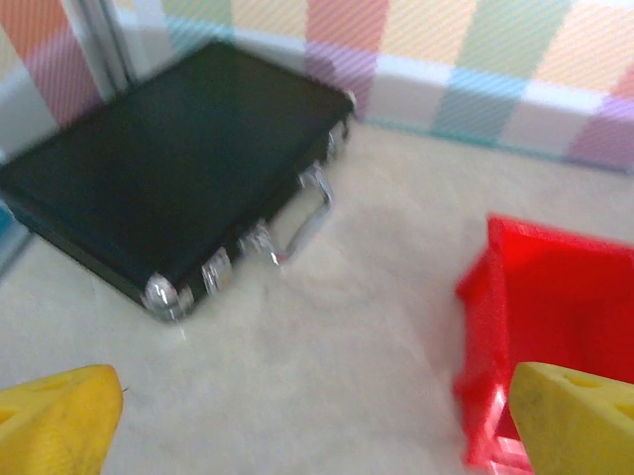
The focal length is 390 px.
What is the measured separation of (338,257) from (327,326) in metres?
0.071

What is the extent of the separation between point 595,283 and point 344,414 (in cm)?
23.7

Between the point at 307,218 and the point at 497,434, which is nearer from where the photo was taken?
the point at 497,434

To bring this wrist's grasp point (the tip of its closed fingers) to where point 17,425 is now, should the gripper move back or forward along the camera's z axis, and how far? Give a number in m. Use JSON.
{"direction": "back", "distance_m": 0.029}

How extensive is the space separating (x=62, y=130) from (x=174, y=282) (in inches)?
7.70

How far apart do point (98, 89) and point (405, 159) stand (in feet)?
1.356

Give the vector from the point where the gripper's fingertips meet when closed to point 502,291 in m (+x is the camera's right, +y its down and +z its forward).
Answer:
(0.134, 0.002, 0.179)

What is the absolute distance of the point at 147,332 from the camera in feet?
1.037

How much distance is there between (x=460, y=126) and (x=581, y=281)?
248 millimetres

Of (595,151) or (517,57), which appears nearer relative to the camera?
(517,57)

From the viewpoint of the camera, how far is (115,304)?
328 millimetres

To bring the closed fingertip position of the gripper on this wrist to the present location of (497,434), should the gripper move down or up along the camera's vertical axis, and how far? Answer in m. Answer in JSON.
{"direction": "down", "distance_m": 0.093}

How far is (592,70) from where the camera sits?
0.415 meters

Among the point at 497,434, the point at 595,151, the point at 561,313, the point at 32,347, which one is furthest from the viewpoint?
the point at 595,151

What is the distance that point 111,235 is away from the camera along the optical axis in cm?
28.8

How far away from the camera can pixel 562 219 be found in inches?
16.71

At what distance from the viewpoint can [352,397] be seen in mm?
298

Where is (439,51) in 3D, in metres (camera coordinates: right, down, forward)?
(0.143, -0.209, 0.432)

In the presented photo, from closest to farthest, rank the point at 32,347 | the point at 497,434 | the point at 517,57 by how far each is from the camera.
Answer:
1. the point at 497,434
2. the point at 32,347
3. the point at 517,57

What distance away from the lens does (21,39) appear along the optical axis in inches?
15.39

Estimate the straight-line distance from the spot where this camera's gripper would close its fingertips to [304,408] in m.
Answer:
0.219

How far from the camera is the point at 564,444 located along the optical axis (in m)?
0.075

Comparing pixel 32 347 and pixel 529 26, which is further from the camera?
pixel 529 26

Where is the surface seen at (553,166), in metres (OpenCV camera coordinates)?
(0.297, -0.089, 0.472)

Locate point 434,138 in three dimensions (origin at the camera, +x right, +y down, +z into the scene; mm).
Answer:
(155, -127, 488)

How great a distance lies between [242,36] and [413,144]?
0.245m

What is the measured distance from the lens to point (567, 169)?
472 millimetres
